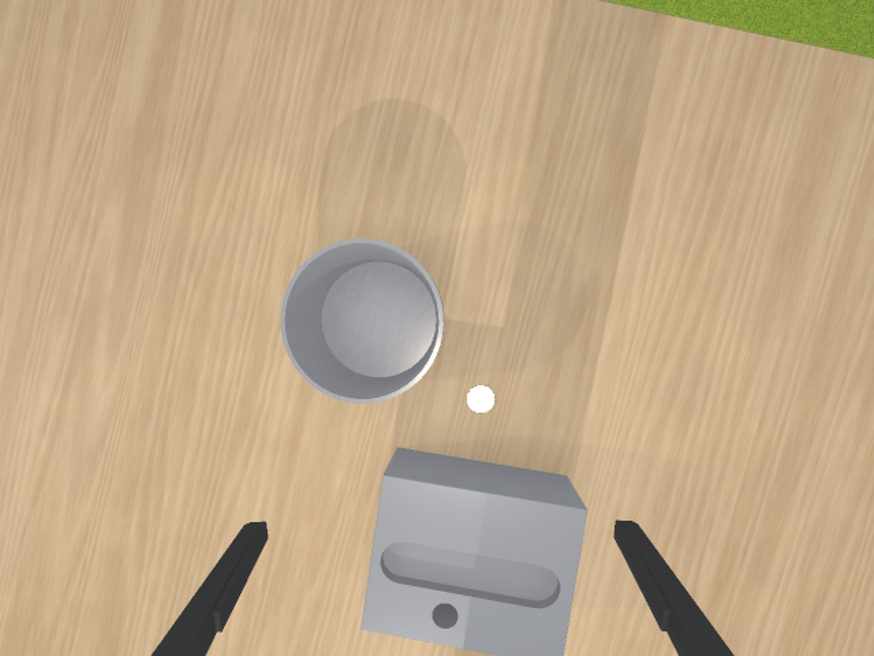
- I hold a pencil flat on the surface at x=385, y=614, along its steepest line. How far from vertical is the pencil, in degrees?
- about 90°
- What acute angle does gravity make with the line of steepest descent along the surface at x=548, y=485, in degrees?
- about 0°
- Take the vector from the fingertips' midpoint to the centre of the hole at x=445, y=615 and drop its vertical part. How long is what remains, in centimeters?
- about 16.8 centimeters
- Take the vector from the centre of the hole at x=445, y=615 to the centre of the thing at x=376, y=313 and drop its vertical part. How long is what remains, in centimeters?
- about 22.1 centimeters
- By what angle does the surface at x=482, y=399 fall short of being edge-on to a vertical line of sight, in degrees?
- about 90°
